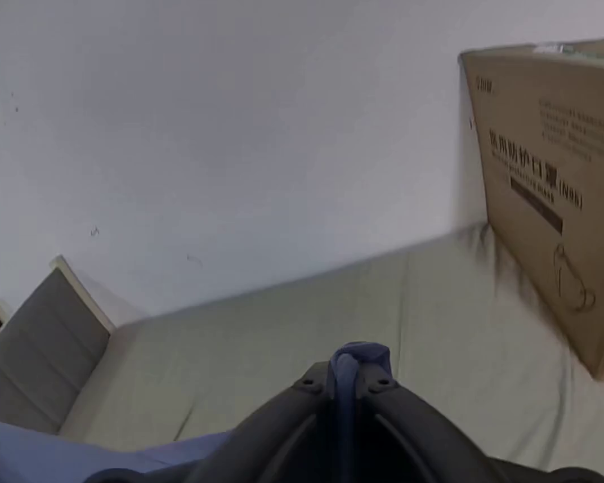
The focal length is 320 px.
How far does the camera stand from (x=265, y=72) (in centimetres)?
71.5

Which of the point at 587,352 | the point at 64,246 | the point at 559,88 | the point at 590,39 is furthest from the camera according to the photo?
the point at 64,246

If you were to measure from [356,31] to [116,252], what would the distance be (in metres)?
1.028

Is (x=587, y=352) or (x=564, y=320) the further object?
(x=564, y=320)

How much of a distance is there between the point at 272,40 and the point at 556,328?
2.943 ft

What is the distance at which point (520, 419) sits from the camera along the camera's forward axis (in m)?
0.385

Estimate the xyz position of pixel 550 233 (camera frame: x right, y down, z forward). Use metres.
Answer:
(0.454, -0.012, 0.468)

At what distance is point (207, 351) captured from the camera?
33.94 inches

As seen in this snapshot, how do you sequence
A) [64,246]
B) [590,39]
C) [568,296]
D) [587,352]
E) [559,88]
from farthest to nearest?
[64,246]
[590,39]
[568,296]
[587,352]
[559,88]

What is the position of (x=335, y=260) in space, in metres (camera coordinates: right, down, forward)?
(0.101, 0.058, 0.974)

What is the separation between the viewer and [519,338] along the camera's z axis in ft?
1.673

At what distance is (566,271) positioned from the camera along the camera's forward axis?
0.433 meters

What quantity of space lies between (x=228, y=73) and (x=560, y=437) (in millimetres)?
1015

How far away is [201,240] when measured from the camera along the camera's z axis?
0.978 metres

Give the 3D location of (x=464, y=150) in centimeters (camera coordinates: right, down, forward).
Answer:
(43.7, -24.8, 76.6)

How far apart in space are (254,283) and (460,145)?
0.756 metres

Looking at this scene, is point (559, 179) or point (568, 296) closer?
point (559, 179)

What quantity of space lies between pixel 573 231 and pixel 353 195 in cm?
57.3

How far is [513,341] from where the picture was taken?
509 millimetres

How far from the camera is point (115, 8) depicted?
0.626 meters

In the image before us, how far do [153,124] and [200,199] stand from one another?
25.6 centimetres

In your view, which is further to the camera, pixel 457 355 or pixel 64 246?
pixel 64 246

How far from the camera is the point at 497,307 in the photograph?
59.3cm
